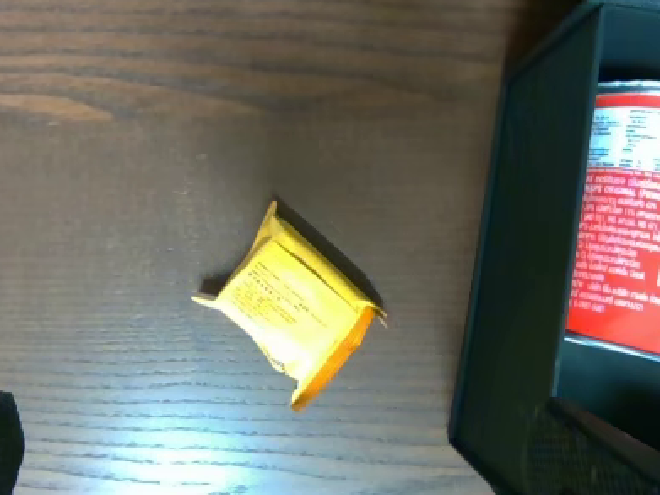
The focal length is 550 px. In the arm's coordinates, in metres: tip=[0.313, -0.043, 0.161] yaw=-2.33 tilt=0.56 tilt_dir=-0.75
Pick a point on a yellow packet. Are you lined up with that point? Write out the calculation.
Yellow packet: pixel (292, 304)
Where the gripper would land: (268, 341)
Error right in the picture ≈ 0.011 m
Error up in the picture ≈ 0.016 m
Picture right, in the arm's axes = (cos(yaw), sin(yaw)) = (cos(-2.33), sin(-2.33)) = (-0.688, -0.725)
Picture up, in the arm's axes = (-sin(yaw), cos(yaw)) = (0.725, -0.688)
Move = error right × picture right + error up × picture up = 0.011 × (-0.688, -0.725) + 0.016 × (0.725, -0.688) = (0.004, -0.019) m
Goal = tip + move = (0.313, -0.043) + (0.004, -0.019) = (0.317, -0.062) m
Length of the move = √(0.004² + (-0.019)²) = 0.019 m
Lined up (within 0.02 m)? 0.019 < 0.02, so yes
